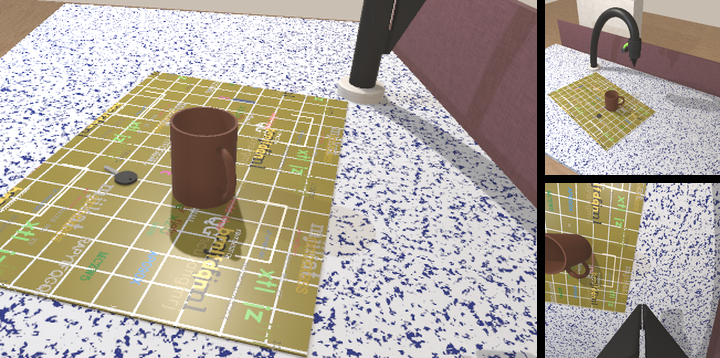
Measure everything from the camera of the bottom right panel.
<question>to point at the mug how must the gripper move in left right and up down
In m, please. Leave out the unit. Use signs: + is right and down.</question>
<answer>(-0.218, -0.025)</answer>
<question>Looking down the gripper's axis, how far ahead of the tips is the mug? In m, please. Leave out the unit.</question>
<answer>0.157</answer>
